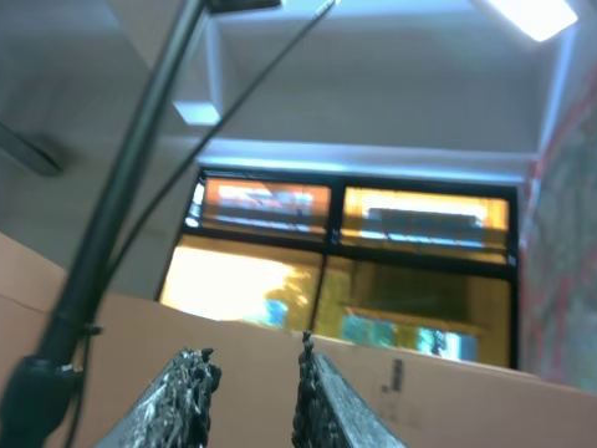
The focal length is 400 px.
depth reading for pixel (416, 35) - 2.41m
depth reading for pixel (425, 259) - 2.92m
depth reading for pixel (251, 295) - 3.03m
depth reading for pixel (126, 304) - 1.09m
